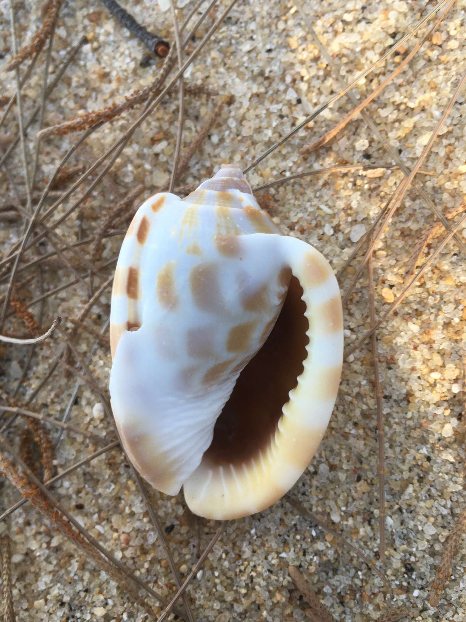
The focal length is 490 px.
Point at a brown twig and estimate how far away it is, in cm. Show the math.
Position in the image: (379, 417)
Endpoints: (369, 238), (382, 562)
Size in pixels = √((382 − 369)² + (562 − 238)²) = 324 px
True size ≈ 6.2 cm
Distance from the camera = focal length × true size / size in pixels = 490 × 6.2 / 324 = 9.4 cm
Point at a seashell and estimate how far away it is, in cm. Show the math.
Position in the image: (222, 349)
Endpoints: (209, 179), (234, 515)
Size in pixels = √((234 − 209)² + (515 − 179)²) = 337 px
True size ≈ 5.6 cm
Distance from the camera = focal length × true size / size in pixels = 490 × 5.6 / 337 = 8.1 cm
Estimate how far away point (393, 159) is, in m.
0.10
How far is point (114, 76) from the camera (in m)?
0.11
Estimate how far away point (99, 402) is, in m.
0.10
